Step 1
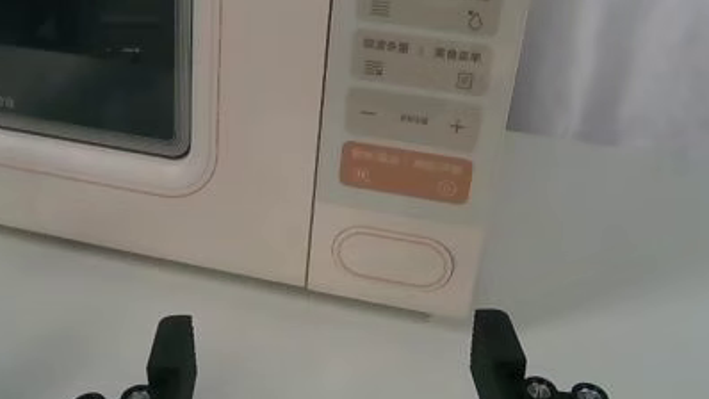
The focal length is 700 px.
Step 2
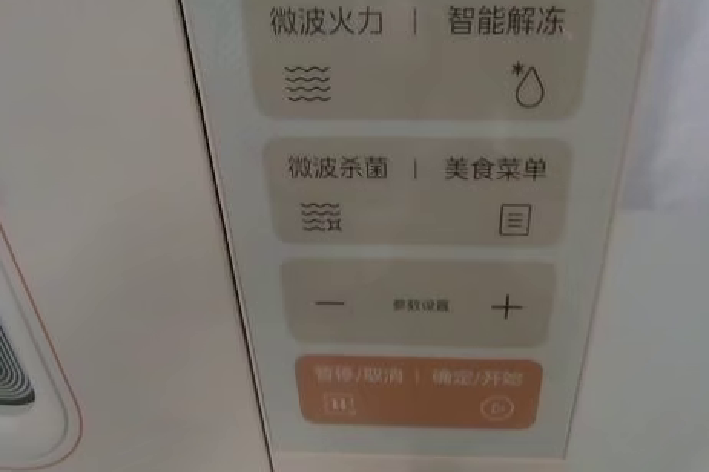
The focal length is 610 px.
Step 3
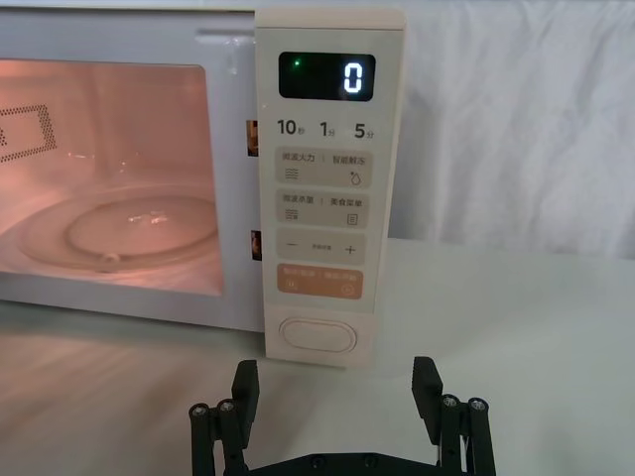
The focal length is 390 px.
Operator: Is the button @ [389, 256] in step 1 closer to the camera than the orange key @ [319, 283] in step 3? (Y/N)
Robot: N
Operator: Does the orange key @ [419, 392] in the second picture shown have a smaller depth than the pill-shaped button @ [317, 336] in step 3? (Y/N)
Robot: Y
